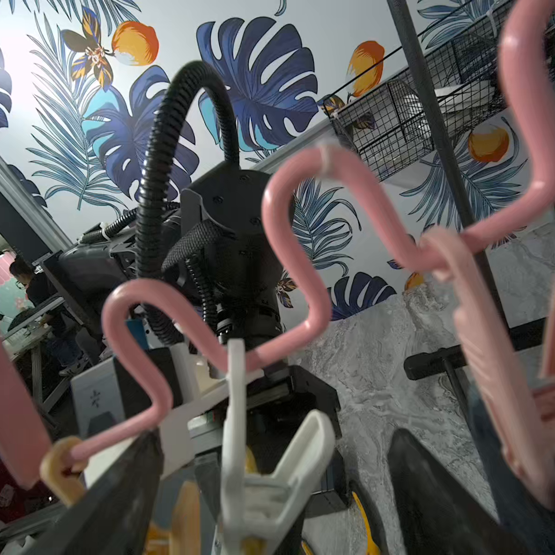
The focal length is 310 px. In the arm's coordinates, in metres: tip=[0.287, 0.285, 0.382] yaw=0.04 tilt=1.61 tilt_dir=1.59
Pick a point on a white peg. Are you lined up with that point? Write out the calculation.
White peg: at (263, 480)
Spot straight below the gripper: (286, 460)
Offset right in the picture ≈ -0.008 m
Offset up in the picture ≈ -0.004 m
Picture right, in the arm's axes = (cos(yaw), sin(yaw)) = (cos(0.04), sin(0.04)) = (0.999, 0.040)
Picture up, in the arm's axes = (-sin(yaw), cos(yaw)) = (-0.040, 0.999)
Move = offset right * picture right + offset up * picture up = -0.008 * (0.999, 0.040) + (-0.004) * (-0.040, 0.999) = (-0.008, -0.004) m
Goal = tip + move = (0.287, 0.285) + (-0.008, -0.004) = (0.279, 0.281) m
Distance to move = sqrt((-0.008)^2 + (-0.004)^2) = 0.009 m
Lined up (within 0.02 m)? 0.009 < 0.02, so yes
